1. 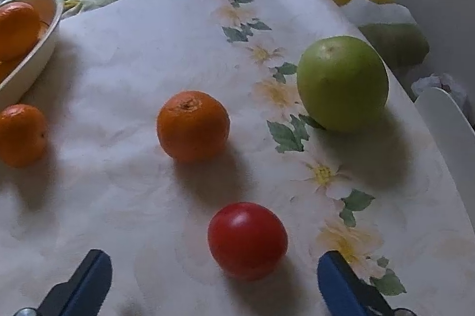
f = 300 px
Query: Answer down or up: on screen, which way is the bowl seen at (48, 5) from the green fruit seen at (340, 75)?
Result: up
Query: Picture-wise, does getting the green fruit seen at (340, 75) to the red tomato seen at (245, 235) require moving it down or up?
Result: down
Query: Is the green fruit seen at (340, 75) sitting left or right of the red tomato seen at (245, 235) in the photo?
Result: right
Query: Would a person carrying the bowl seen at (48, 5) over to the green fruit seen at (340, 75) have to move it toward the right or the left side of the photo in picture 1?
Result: right
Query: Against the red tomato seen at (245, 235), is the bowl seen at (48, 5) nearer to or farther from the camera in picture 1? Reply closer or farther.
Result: farther
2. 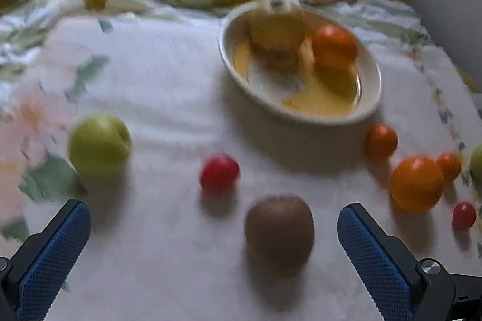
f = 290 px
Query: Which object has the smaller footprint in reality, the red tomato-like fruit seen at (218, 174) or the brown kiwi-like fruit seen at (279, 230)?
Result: red tomato-like fruit
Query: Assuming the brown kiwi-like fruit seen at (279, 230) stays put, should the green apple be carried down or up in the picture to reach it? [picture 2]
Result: down
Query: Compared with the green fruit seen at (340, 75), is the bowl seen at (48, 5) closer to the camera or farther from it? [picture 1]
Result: farther
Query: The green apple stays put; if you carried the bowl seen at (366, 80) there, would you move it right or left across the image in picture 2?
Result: left
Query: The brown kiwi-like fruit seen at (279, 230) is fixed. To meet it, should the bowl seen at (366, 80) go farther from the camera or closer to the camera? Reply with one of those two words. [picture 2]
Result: closer
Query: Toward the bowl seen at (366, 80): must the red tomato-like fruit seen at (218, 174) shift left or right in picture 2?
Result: right
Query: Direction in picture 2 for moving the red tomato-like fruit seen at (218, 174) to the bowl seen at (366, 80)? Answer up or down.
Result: up
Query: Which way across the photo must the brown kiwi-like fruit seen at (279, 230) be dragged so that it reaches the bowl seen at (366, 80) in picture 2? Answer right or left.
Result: right
